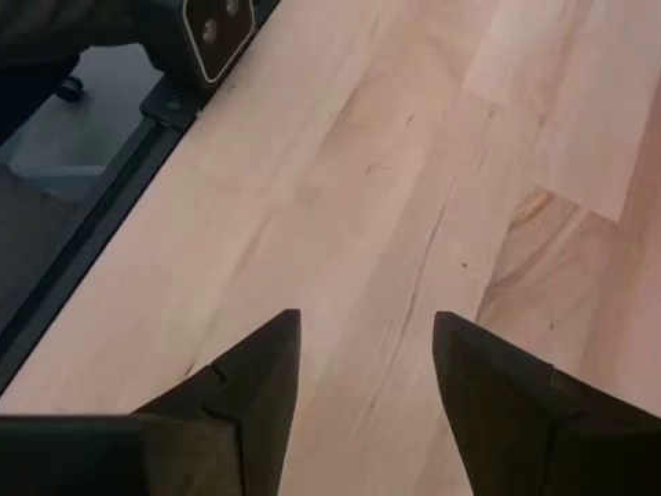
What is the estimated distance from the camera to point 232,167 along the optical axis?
20.0 centimetres

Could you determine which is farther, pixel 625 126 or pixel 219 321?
pixel 625 126

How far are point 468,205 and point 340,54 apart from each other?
0.327 feet

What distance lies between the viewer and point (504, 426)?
0.235 feet

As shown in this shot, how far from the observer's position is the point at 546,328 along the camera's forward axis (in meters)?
0.185

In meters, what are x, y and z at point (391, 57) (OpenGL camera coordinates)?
(0.031, 0.096, -0.226)

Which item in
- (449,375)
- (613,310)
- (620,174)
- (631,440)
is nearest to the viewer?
(631,440)

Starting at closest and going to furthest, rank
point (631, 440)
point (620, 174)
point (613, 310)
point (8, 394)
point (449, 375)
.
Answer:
point (631, 440)
point (449, 375)
point (8, 394)
point (613, 310)
point (620, 174)

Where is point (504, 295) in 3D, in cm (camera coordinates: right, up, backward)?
(7.4, -2.0, -18.9)

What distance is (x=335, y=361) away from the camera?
175 millimetres

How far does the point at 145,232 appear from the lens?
0.615 ft

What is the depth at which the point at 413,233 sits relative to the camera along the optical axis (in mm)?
195

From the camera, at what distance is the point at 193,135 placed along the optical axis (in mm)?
204

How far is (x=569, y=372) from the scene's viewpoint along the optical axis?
0.591ft

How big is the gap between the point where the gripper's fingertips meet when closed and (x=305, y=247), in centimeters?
8.6

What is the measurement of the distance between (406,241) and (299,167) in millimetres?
58

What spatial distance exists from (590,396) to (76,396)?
6.66 inches

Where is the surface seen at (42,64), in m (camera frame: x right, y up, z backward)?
(-0.333, 0.212, -0.514)

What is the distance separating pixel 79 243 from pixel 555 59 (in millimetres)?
247

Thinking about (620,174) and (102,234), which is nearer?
(102,234)

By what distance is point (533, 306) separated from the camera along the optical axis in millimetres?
188

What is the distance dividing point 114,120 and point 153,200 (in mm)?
1050

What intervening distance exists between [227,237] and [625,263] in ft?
0.576

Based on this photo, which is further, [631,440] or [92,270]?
[92,270]

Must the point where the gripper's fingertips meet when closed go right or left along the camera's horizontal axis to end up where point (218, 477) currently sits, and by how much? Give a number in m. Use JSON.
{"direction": "left", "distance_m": 0.024}

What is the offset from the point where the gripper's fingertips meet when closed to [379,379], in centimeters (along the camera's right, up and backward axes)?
(0.8, -3.2, -6.5)

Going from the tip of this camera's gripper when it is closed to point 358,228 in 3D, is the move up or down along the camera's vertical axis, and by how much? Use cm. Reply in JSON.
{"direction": "up", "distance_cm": 2.8}
